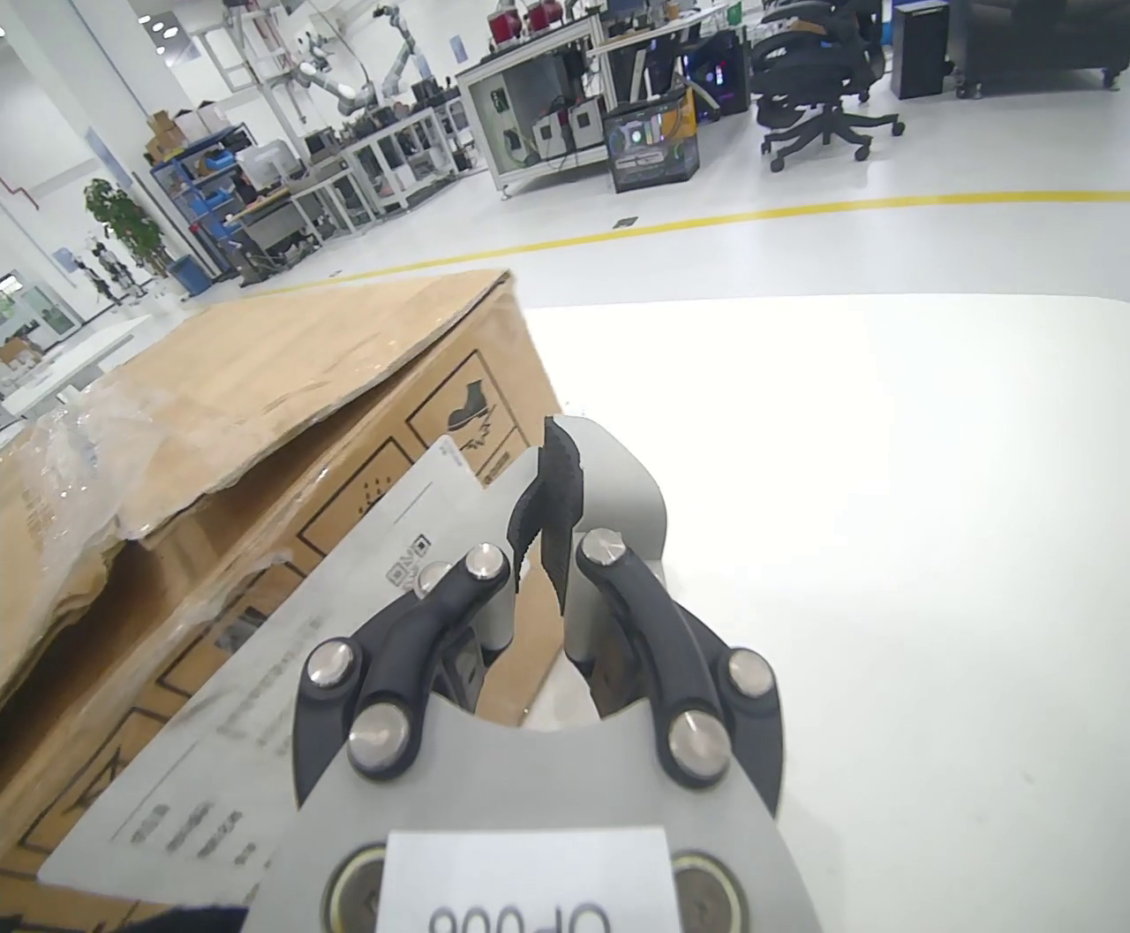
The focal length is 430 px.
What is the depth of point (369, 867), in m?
0.050
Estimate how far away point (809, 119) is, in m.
2.007
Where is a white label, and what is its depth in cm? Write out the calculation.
Position in the image: (531, 882)
Opposite edges: (381, 879), (674, 879)
Span in pixels = 674 - 381 = 293 px
Real span ≈ 3.5 cm
Depth = focal length × real span / span in pixels = 430 × 3.5 / 293 = 5.1 cm
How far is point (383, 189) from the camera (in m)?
4.389
